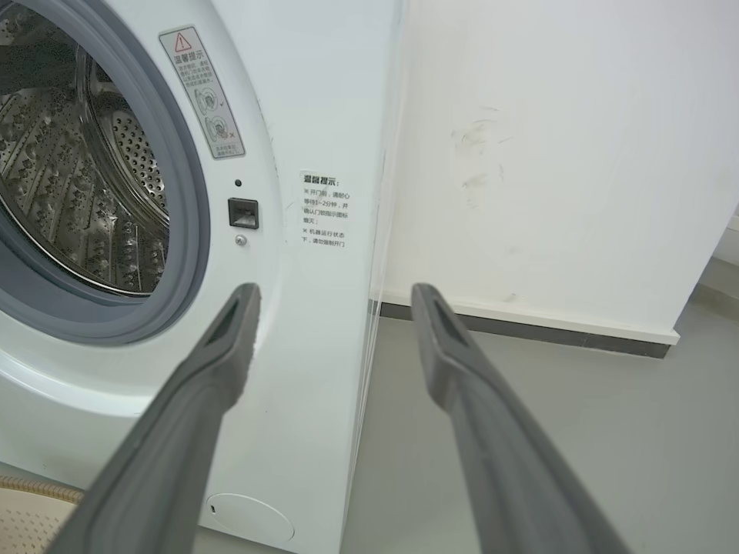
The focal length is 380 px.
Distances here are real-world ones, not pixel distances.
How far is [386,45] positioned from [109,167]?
69.7cm

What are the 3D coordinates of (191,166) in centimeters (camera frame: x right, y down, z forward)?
(-12.9, -8.0, 26.1)

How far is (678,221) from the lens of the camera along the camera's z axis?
2.665 feet

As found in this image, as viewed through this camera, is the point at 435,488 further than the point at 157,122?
Yes

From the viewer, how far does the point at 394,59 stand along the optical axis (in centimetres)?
20.1

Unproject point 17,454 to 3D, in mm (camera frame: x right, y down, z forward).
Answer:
(-506, 258, 482)

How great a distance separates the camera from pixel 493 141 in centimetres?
77.8

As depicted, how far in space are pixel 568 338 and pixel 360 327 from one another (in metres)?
0.831

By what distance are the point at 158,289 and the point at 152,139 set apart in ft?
0.419

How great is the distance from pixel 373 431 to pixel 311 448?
14.04 inches

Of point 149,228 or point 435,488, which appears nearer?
point 435,488

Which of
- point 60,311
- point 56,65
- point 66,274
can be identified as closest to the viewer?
point 60,311

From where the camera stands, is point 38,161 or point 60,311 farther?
point 38,161

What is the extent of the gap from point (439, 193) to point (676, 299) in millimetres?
576

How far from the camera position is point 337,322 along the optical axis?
11.23 inches

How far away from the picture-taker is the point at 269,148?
0.797ft

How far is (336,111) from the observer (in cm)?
21.4

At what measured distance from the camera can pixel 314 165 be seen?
0.753 feet

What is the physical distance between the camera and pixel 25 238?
41.9cm

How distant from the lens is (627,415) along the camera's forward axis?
2.601 ft

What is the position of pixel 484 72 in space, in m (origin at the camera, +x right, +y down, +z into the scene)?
(0.212, -0.381, 0.721)

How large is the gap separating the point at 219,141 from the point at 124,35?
8.8 cm

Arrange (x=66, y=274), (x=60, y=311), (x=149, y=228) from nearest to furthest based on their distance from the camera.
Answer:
(x=60, y=311) → (x=66, y=274) → (x=149, y=228)
